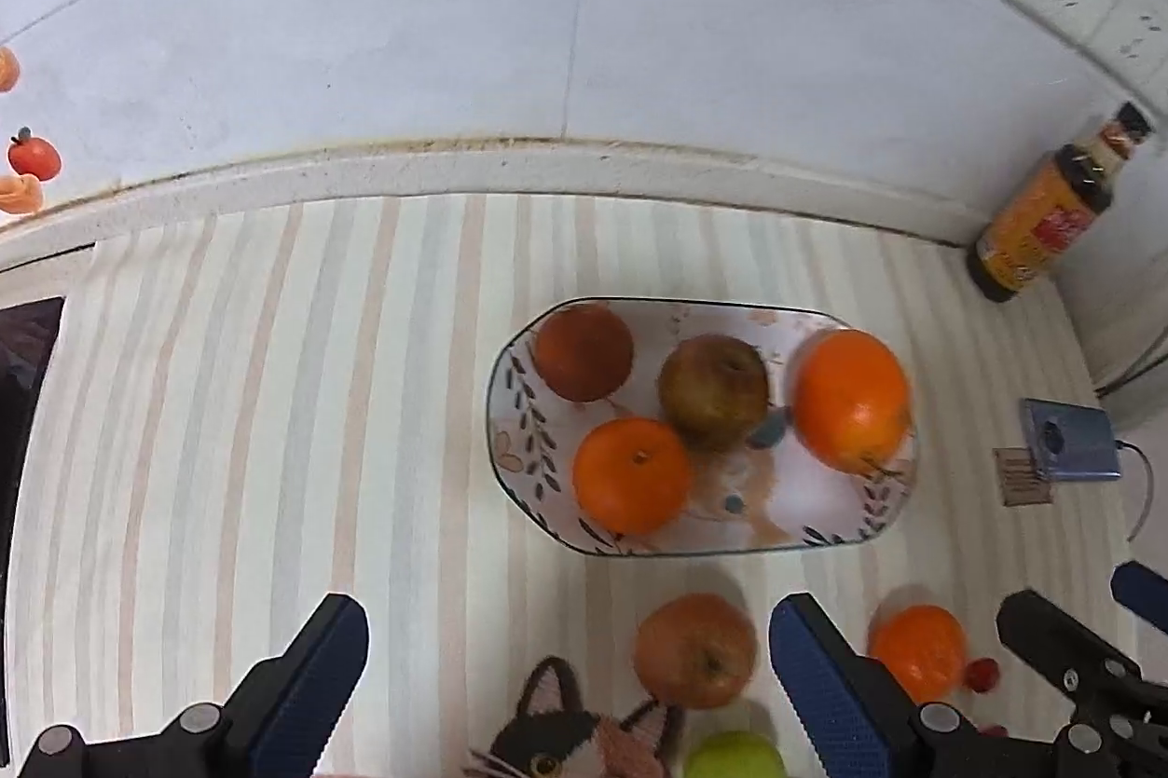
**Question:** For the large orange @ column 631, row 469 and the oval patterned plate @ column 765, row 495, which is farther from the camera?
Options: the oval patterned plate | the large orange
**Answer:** the oval patterned plate

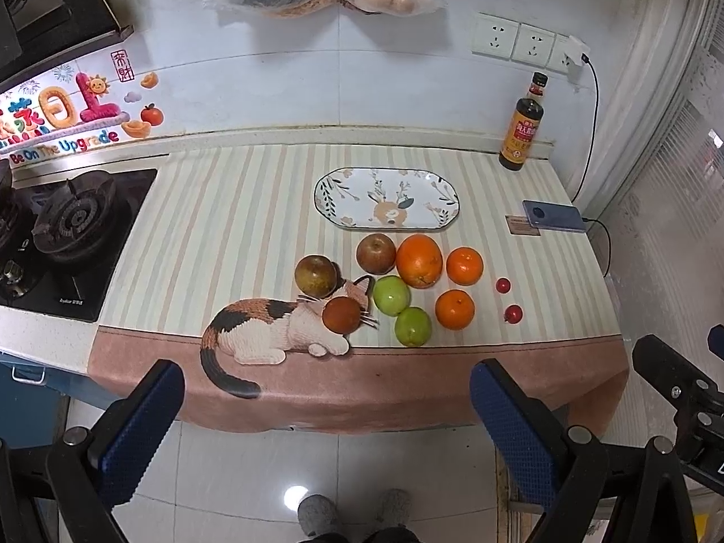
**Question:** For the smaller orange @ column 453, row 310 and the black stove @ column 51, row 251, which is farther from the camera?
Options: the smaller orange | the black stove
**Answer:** the black stove

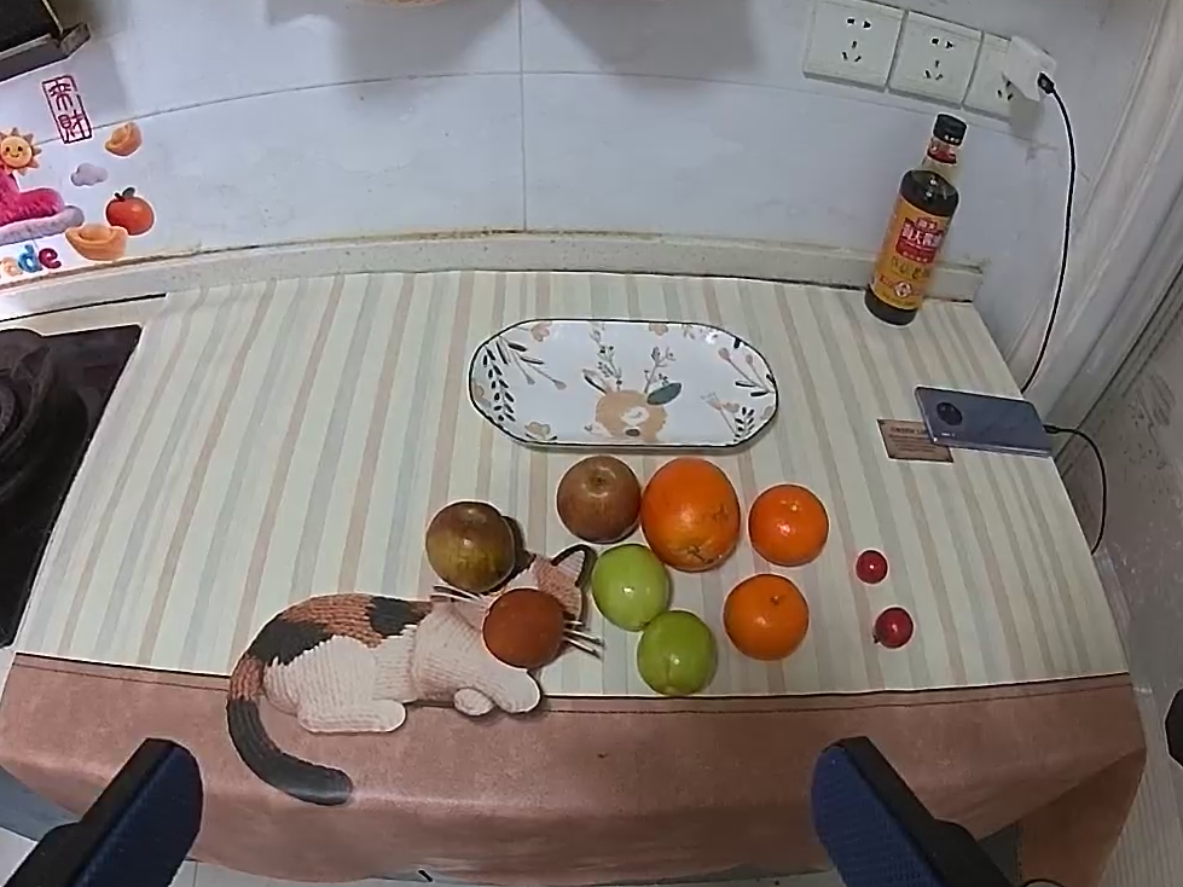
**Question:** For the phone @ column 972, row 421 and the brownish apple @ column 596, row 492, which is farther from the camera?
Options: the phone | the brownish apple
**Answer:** the phone

